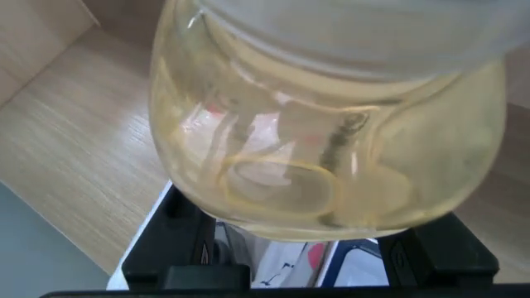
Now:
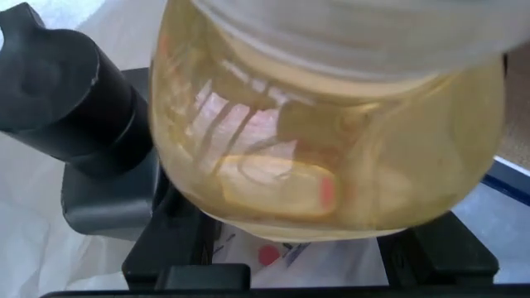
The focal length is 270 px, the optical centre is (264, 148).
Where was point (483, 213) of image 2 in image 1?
[370, 275]
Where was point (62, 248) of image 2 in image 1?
out of view
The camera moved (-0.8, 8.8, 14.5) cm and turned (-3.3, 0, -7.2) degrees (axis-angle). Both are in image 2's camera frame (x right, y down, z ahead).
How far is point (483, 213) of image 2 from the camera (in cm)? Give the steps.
Same point in image 1: (370, 275)
Lens distortion: small
Without the rotation = (370, 275) rotated by (3.3, 0, 7.2) degrees = (352, 268)
Disparity in x = 352 - 483 = -131 px
Pixels from centre = 352 - 264 = 88 px
Depth = (focal length · move right - pixels from centre · move ahead) / disparity = (270 · (-0.8) - 88 · 14.5) / (-131) = (-216 - 1276) / (-131) = -1492 / (-131) = 11.4 cm
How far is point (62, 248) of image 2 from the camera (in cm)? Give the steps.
Same point in image 1: out of view, so can't triangulate
Depth by eye ≈ 17.0 cm
